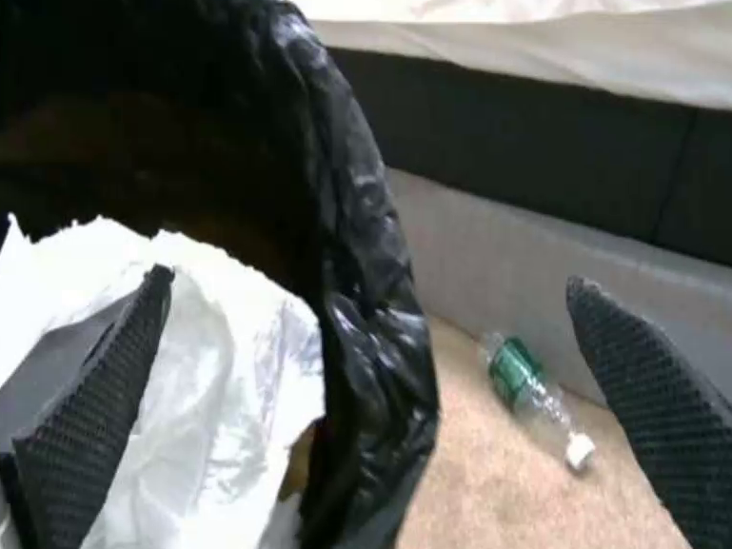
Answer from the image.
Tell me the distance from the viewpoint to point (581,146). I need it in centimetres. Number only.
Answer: 54.4
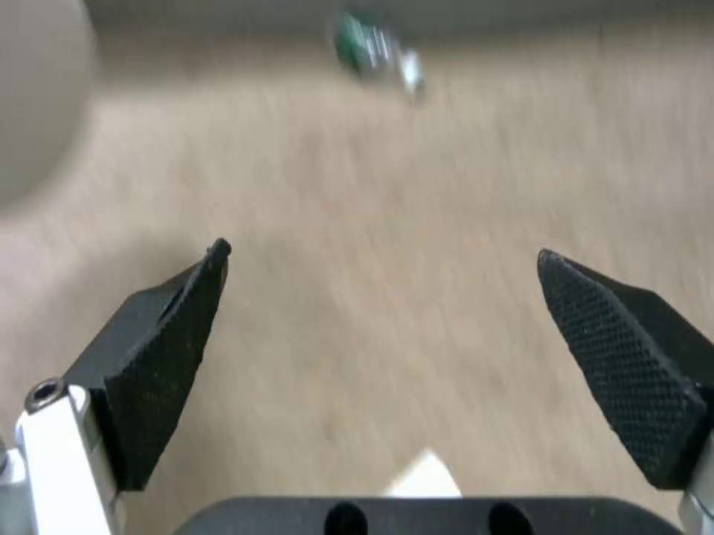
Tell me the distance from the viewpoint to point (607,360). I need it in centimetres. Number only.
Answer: 9.0
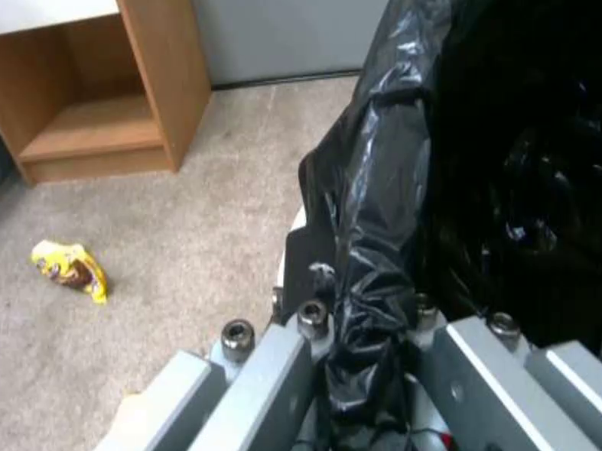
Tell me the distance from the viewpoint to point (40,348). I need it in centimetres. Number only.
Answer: 54.9
